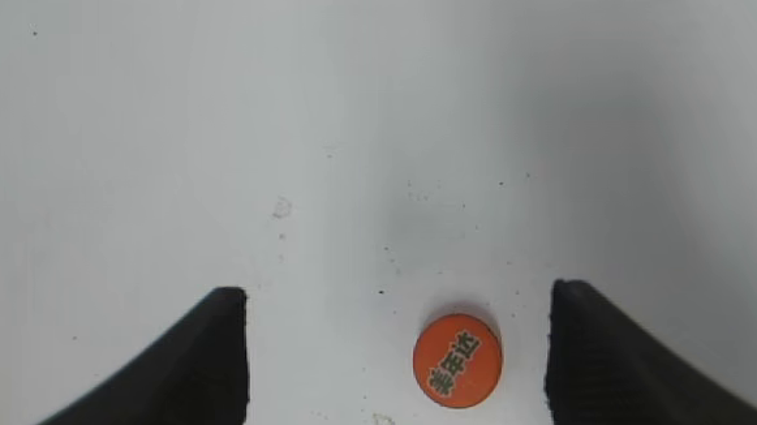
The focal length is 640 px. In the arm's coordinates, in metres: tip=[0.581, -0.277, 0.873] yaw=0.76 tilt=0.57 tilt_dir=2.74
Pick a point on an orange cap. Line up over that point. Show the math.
Orange cap: pixel (456, 351)
Where the gripper would land: (463, 299)
Offset right in the image ≈ -0.001 m
Offset up in the image ≈ -0.016 m
Image right, in the arm's axes = (cos(yaw), sin(yaw)) = (cos(0.76), sin(0.76)) = (0.725, 0.689)
Image up, in the arm's axes = (-sin(yaw), cos(yaw)) = (-0.689, 0.725)
Move = offset right * image right + offset up * image up = -0.001 * (0.725, 0.689) + (-0.016) * (-0.689, 0.725) = (0.010, -0.012) m
New position = tip + move = (0.581, -0.277) + (0.010, -0.012) = (0.591, -0.289) m
Length of the move = sqrt(0.010^2 + (-0.012)^2) = 0.016 m
Lined up already (within 0.02 m)? 0.016 < 0.02, so yes
